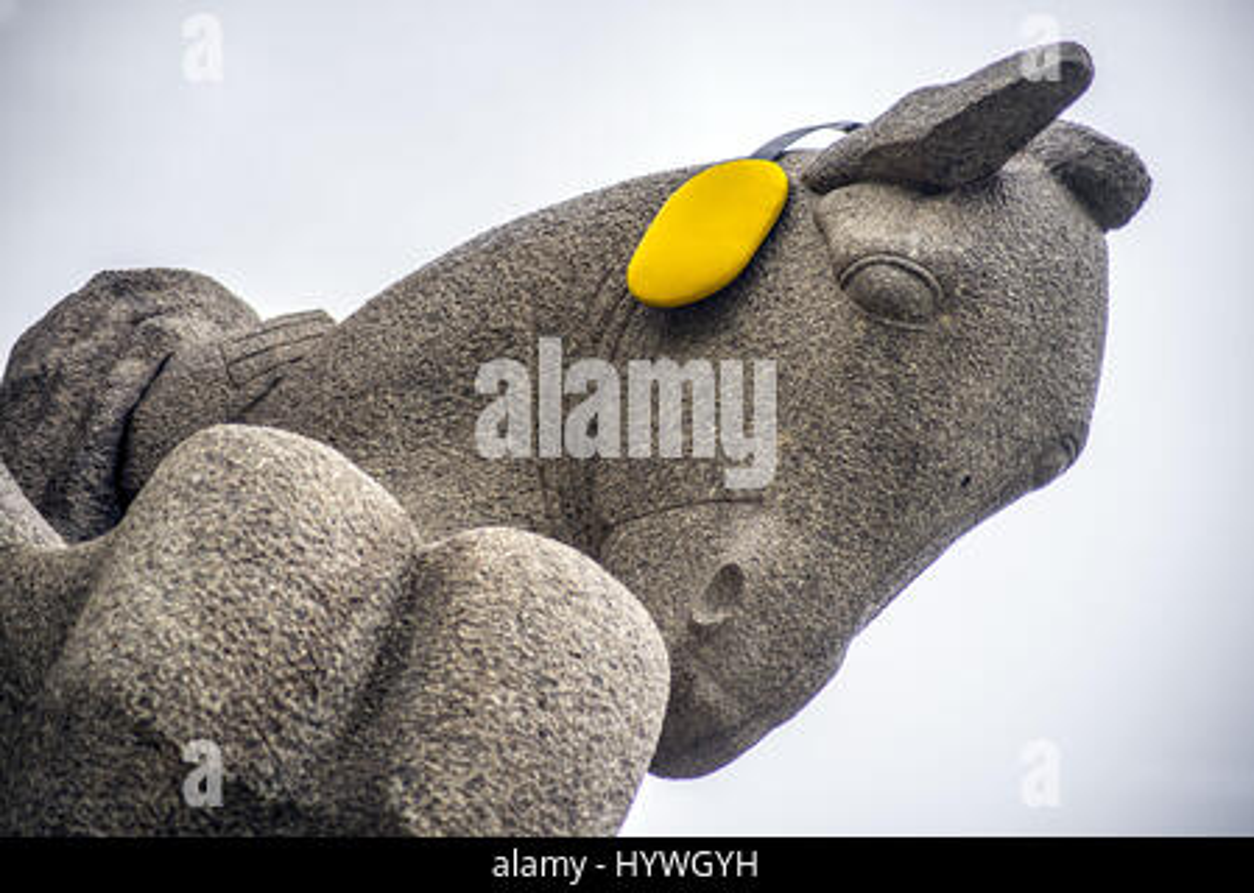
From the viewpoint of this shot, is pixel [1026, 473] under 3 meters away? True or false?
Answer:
False
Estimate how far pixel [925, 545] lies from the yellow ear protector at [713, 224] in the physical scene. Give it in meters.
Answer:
Around 0.69 meters
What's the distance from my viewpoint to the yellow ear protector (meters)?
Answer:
Around 3.94 meters
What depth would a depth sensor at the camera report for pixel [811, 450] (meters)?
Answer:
Around 3.75 meters
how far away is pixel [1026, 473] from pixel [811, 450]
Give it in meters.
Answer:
Around 0.46 meters
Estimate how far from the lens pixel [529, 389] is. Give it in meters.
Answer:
Around 3.97 meters
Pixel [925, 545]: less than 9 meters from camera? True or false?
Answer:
True
